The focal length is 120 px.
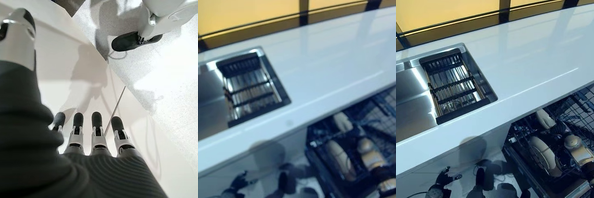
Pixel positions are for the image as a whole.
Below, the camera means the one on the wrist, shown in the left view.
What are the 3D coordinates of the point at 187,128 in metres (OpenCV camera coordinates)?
(0.393, 0.134, 0.604)

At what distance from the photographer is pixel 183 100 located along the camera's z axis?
58.2 cm

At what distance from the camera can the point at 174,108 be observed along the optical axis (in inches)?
23.63

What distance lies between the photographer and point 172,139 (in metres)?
0.635

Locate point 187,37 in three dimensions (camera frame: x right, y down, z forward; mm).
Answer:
(339, -239, 521)

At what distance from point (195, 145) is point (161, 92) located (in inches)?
11.27

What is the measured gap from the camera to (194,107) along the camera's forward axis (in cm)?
57.5

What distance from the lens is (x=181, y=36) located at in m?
0.527

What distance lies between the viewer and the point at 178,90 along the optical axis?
0.578 metres

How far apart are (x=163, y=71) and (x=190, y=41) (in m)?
0.138

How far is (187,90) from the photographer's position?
0.568 m

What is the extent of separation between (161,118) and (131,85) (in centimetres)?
21.1

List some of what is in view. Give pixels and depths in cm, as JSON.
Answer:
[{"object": "grey floor", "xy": [182, 82], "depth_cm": 56.6}]

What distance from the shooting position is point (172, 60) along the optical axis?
21.95 inches

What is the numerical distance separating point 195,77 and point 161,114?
0.199 meters
